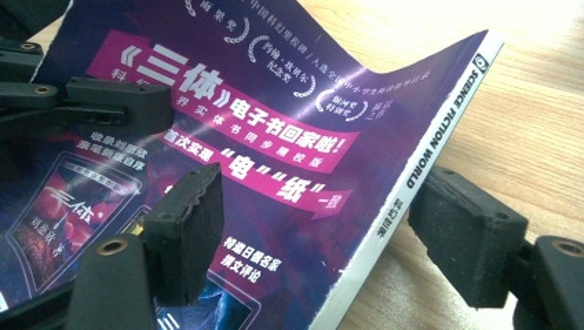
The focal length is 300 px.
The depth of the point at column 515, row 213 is 60 mm.
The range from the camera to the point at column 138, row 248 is 64 mm.
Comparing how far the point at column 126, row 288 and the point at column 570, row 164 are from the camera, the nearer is the point at column 126, row 288.
